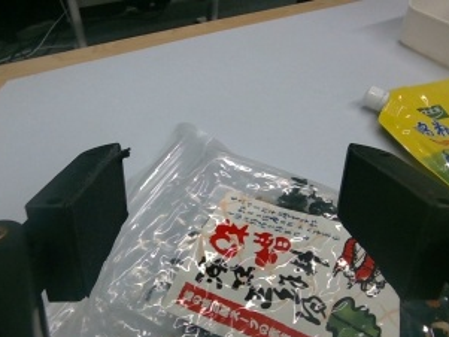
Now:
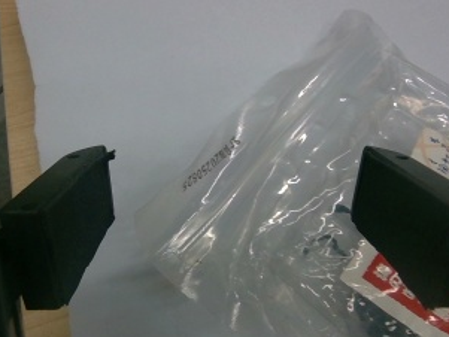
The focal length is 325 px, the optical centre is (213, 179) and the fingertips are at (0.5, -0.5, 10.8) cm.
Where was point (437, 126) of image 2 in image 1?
[237, 188]
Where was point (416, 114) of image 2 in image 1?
[223, 183]
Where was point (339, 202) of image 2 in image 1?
[161, 257]
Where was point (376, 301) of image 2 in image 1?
[194, 321]
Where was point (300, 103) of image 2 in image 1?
[144, 190]
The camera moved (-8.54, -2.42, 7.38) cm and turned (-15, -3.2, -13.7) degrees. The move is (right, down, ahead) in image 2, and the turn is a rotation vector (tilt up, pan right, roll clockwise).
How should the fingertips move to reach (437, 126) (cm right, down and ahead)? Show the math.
Match in image 1: (237, 188)
Lens distortion: small
With the camera's turn undone = (237, 188) rotated by (15, 3.2, 13.7) degrees = (264, 110)
Parallax in x = 264 - 437 = -173 px
Pixels from centre = 264 - 213 = 51 px
Depth = (focal length * move right - pixels from centre * move ahead) / parallax = (325 * (-8.54) - 51 * 7.38) / (-173) = (-2775.5 - 376.38) / (-173) = -3151.88 / (-173) = 18.2 cm
Right of the camera: about 12.7 cm
Down from the camera: about -3.0 cm
From the fingertips = (right, down, depth) - fingertips = (12.7, -3.0, 18.2) - (0.5, -0.5, 10.8) = (12.2, -2.5, 7.4) cm
Between the fingers? no
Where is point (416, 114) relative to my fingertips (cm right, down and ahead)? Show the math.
Match in image 1: (223, 183)
Lens distortion: small
With the camera's turn undone = (223, 183) rotated by (15, 3.2, 13.7) degrees = (251, 101)
Parallax in x = 251 - 416 = -165 px
Pixels from centre = 251 - 213 = 38 px
Depth = (focal length * move right - pixels from centre * move ahead) / parallax = (325 * (-8.54) - 38 * 7.38) / (-165) = (-2775.5 - 280.44) / (-165) = -3055.94 / (-165) = 18.5 cm
Right of the camera: about 11.7 cm
Down from the camera: about -3.8 cm
From the fingertips = (right, down, depth) - fingertips = (11.7, -3.8, 18.5) - (0.5, -0.5, 10.8) = (11.2, -3.3, 7.7) cm
Between the fingers? no
